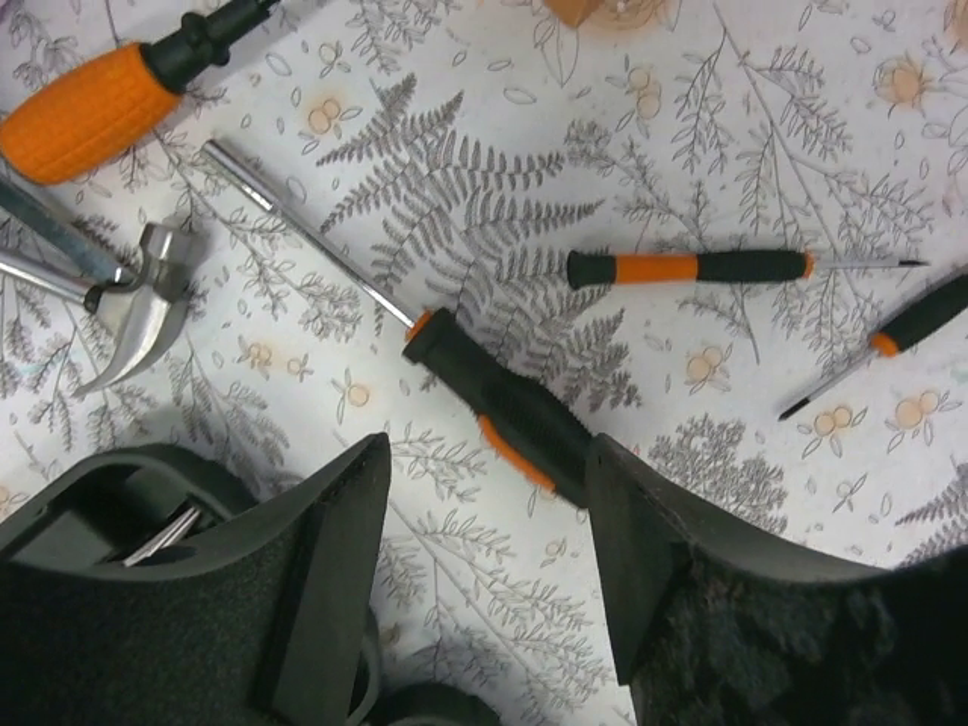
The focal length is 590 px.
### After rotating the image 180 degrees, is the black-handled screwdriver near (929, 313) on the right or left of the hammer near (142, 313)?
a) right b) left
b

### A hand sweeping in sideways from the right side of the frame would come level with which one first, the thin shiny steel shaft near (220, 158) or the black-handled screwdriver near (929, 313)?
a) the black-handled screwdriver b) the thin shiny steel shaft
a

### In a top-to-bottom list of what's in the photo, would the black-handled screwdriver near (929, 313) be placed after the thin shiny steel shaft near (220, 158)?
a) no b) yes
b

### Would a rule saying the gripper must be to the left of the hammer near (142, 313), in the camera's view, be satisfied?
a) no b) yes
a

